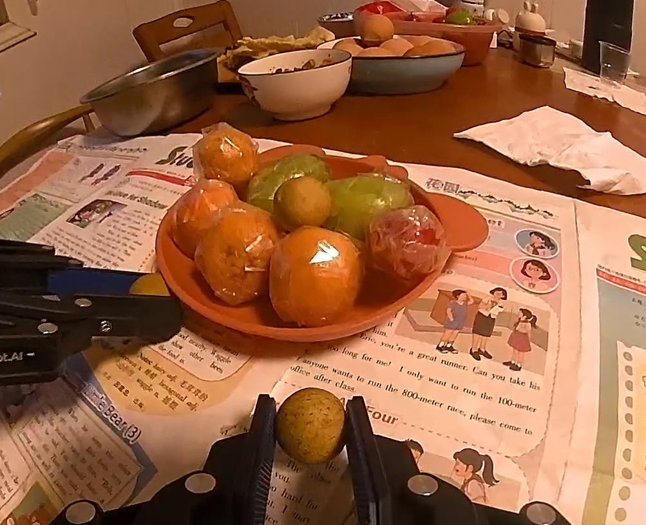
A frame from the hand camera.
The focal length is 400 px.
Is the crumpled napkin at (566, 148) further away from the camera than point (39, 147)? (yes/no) No
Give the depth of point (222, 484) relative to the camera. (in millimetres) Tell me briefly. Close to 74 mm.
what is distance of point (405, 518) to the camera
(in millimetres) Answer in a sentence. The camera is 67 mm from point (405, 518).
